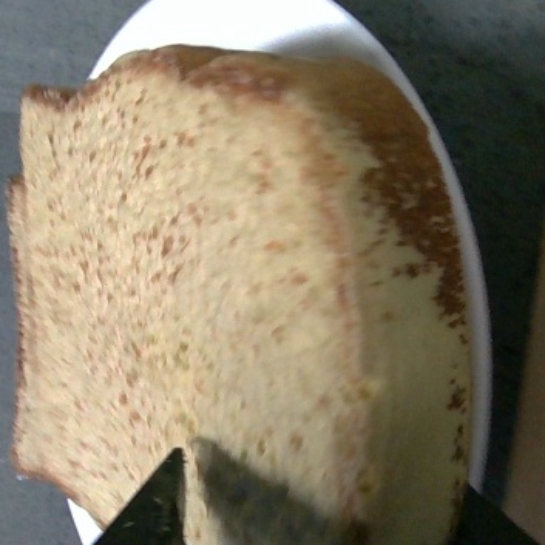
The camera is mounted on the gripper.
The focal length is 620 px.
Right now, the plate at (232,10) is 9.2 cm from the gripper tips.
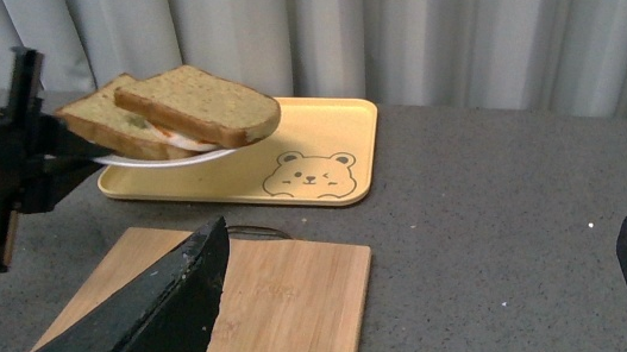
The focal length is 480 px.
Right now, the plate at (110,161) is 38.3 cm from the gripper tips.
